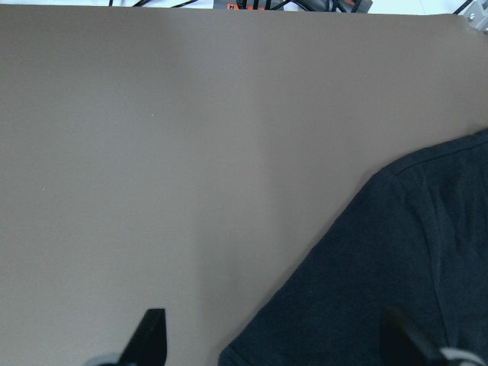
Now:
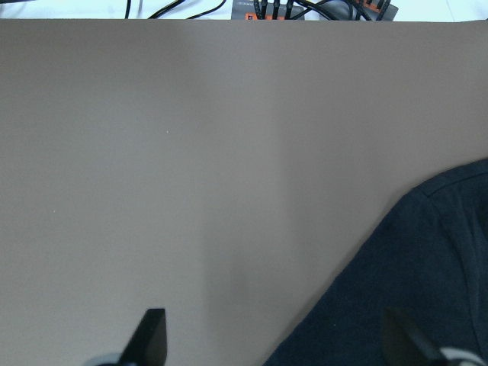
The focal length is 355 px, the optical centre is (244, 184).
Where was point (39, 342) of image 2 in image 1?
[34, 311]
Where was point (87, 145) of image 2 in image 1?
[75, 127]
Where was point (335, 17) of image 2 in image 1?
[312, 9]
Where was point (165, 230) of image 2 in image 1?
[153, 207]
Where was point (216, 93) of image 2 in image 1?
[200, 79]
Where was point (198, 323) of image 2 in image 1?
[185, 291]
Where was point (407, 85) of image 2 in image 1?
[379, 74]
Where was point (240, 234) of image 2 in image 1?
[223, 210]
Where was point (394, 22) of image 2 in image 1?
[368, 14]
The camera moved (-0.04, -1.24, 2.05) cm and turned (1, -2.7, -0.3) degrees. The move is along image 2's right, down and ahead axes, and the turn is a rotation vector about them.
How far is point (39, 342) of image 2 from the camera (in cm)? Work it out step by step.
Match in image 1: (34, 311)
Lens distortion: small
Corrected for the turn = (34, 311) rotated by (-1, 2.7, 0.3) degrees = (54, 314)
Shift in y = 314 - 342 = -28 px
Pixels from centre = 314 - 184 = 130 px
Depth = (focal length * move down - pixels from centre * move ahead) / shift = (355 * (-1.24) - 130 * 2.05) / (-28) = (-440.2 - 266.5) / (-28) = -706.7 / (-28) = 25.2 cm
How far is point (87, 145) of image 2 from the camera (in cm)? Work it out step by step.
Match in image 1: (75, 127)
Lens distortion: small
Corrected for the turn = (75, 127) rotated by (-1, 2.7, 0.3) degrees = (96, 134)
Shift in y = 134 - 145 = -11 px
Pixels from centre = 134 - 184 = -50 px
Depth = (focal length * move down - pixels from centre * move ahead) / shift = (355 * (-1.24) - (-50) * 2.05) / (-11) = (-440.2 - (-102.5)) / (-11) = -337.7 / (-11) = 30.7 cm
